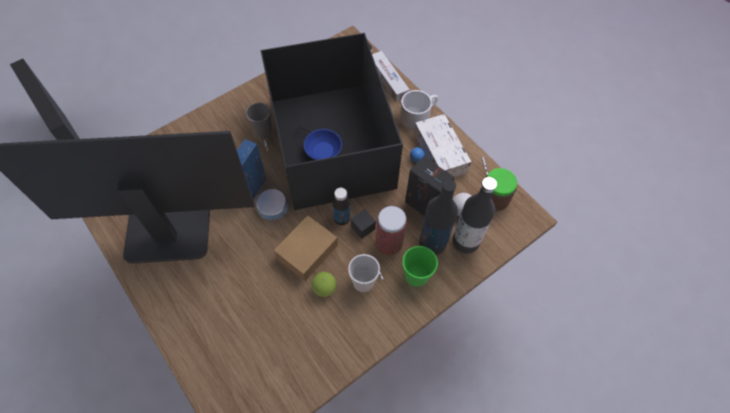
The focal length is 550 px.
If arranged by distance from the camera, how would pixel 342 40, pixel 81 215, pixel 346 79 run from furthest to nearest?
pixel 346 79 → pixel 342 40 → pixel 81 215

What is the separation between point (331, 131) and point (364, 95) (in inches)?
7.75

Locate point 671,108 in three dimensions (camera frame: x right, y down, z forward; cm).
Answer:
(140.3, -44.8, 251.3)

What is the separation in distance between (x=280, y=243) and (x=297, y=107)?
1.622 feet

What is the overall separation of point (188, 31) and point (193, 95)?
0.418 m

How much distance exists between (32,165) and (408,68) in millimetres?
1802

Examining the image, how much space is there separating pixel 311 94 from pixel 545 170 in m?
1.139

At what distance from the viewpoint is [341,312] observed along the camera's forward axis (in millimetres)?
1390

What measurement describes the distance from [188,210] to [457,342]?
3.580 ft

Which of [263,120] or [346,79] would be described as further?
[346,79]

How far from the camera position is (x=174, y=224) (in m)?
1.492

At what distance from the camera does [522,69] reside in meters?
2.617

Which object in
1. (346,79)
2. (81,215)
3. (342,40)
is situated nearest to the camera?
(81,215)

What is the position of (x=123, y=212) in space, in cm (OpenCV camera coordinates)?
(-60.3, 1.4, 136.7)

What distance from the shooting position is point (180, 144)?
1142 millimetres

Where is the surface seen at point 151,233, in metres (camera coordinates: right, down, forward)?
(-0.555, 0.070, 1.422)

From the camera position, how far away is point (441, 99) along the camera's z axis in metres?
2.521

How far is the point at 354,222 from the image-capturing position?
4.793ft

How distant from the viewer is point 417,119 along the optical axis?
5.337ft

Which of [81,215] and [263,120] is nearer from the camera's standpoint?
[81,215]

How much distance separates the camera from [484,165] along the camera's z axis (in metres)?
1.605

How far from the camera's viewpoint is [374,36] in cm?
270.8
